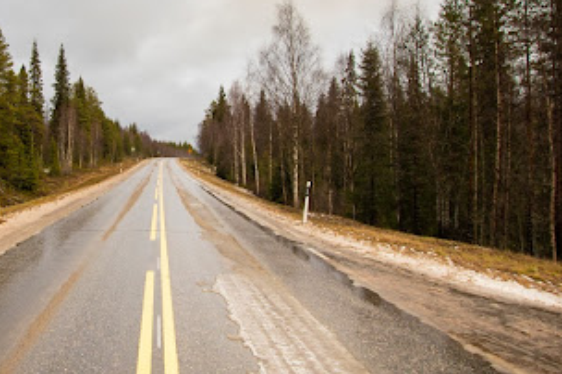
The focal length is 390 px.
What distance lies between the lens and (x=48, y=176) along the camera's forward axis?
40.4 metres

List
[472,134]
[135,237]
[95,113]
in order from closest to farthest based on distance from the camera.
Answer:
1. [135,237]
2. [472,134]
3. [95,113]

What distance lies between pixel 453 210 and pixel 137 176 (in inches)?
999

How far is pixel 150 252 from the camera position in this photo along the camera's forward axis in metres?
8.45

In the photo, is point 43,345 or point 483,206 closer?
point 43,345

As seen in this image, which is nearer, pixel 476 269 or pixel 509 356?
pixel 509 356

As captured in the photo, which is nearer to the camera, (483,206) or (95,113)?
(483,206)

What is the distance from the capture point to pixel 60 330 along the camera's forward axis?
172 inches

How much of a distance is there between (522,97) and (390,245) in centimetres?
1567

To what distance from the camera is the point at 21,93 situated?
3217 cm

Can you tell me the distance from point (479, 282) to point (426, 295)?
1961 mm

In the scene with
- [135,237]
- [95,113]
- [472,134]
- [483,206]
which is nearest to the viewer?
[135,237]

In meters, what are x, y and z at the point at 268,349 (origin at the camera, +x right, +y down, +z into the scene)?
(-0.26, 1.73, 4.73)

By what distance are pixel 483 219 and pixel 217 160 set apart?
47076 millimetres

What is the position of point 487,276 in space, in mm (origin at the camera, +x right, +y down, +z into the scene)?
(3661, 1632, 9803)

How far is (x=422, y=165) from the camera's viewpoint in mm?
26964

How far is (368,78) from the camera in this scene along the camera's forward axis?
29.9 m

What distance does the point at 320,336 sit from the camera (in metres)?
5.26

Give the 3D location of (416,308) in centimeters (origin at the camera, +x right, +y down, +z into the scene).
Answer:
(170, 167, 691)

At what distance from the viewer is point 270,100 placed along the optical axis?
86.5 ft

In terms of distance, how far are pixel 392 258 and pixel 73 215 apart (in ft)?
33.7

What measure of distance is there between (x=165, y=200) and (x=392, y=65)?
48.4ft

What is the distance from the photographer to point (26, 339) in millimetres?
4034
